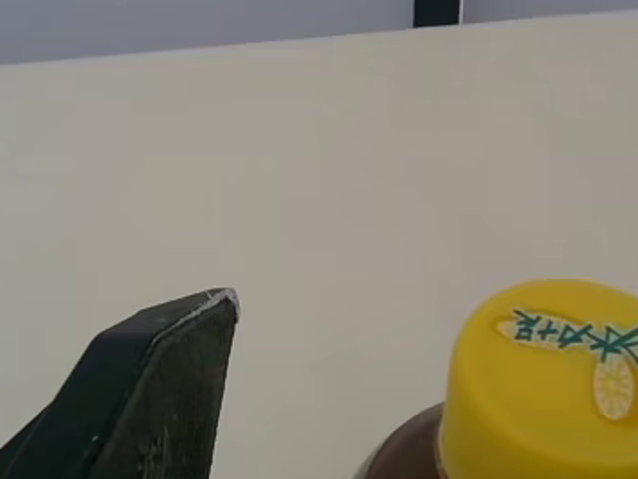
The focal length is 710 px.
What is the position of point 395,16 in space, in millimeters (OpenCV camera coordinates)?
(76, -218, 686)

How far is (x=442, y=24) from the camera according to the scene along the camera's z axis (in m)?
0.682

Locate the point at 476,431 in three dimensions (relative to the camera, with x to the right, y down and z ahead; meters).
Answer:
(0.018, 0.022, 0.079)

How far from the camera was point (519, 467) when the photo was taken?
7.6 cm

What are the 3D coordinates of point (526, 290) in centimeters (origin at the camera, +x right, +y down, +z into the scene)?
(2.8, 0.7, 9.2)

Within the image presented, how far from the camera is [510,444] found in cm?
7.6

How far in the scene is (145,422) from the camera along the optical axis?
71 mm

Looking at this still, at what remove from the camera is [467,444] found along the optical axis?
0.081m

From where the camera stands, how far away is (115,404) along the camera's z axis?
0.222 ft

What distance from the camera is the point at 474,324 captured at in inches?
3.46

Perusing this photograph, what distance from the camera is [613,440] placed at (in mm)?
76

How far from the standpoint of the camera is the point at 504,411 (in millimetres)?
78
